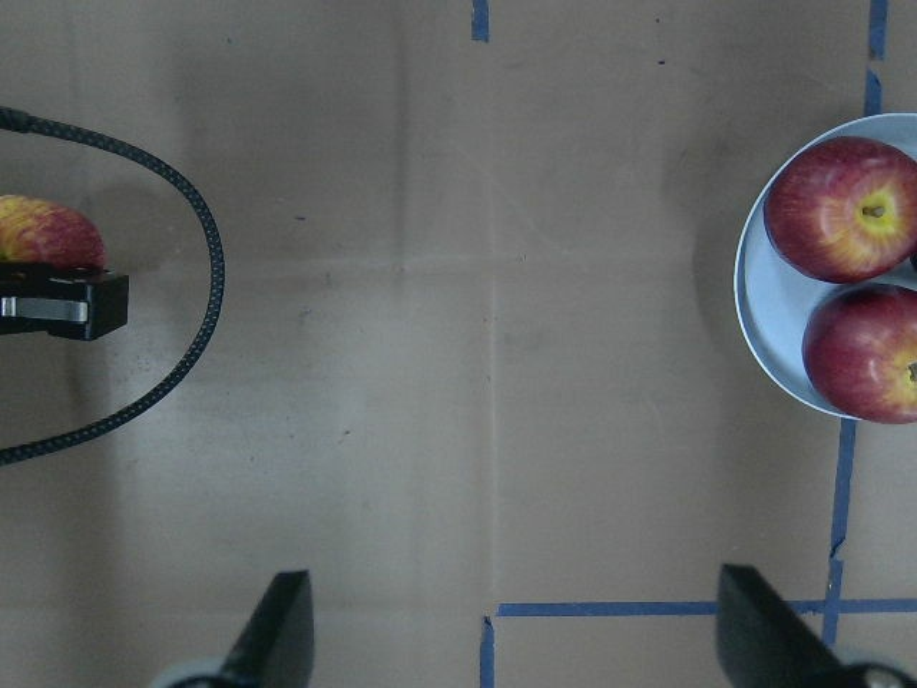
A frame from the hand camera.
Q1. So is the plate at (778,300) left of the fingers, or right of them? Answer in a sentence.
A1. In this image, the plate at (778,300) sits on the gripper's right.

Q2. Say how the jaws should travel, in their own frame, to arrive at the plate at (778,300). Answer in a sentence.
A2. Using the gripper's own axes, the move from the fingertips to the plate at (778,300) is 17.9 cm right, 6.0 cm up and 25.3 cm forward.

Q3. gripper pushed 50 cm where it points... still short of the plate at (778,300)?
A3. No

